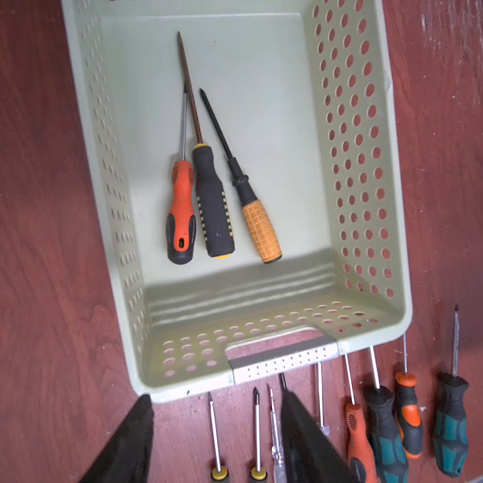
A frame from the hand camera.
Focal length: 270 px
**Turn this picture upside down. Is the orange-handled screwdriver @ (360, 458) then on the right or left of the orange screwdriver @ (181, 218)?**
left

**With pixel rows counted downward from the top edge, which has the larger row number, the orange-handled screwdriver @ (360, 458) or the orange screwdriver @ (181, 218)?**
the orange-handled screwdriver

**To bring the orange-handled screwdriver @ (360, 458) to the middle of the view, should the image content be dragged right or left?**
left

